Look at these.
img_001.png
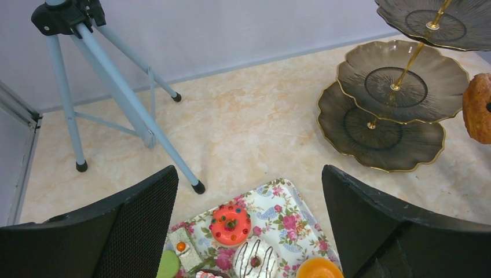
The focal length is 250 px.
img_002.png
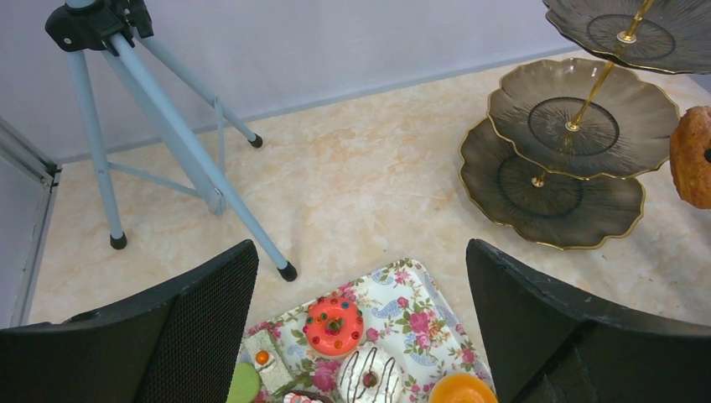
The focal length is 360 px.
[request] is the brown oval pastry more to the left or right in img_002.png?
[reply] Right
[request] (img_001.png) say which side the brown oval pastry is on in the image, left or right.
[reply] Right
